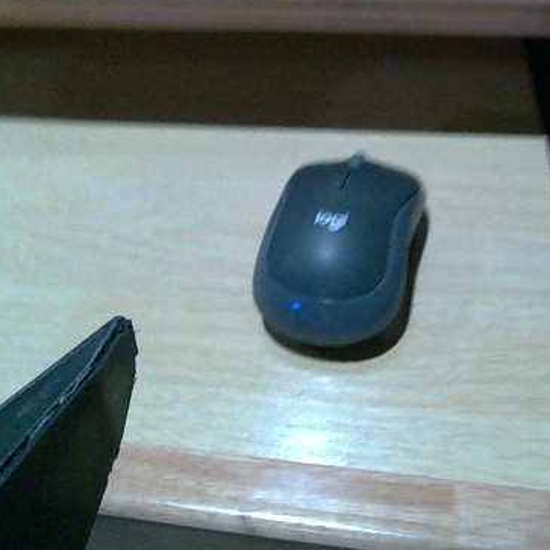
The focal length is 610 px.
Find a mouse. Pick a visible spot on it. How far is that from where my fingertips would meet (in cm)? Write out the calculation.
Where the fingertips would meet: at (373, 342), depth ~ 10.0 cm
Mouse: at (341, 253), depth ~ 22.1 cm
Ahead = object depth - fingertip depth = 22.1 - 10.0 = 12.1 cm
Right of the fingertips ~ -0.2 cm
Down from the fingertips ~ -0.5 cm
Straight-line distance = sqrt(ahead**2 + right**2 + down**2) = sqrt(12.1**2 + (-0.2)**2 + (-0.5)**2) = 12.1 cm
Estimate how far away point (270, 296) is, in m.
0.220
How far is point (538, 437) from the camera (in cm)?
19.8
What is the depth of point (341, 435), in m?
0.202
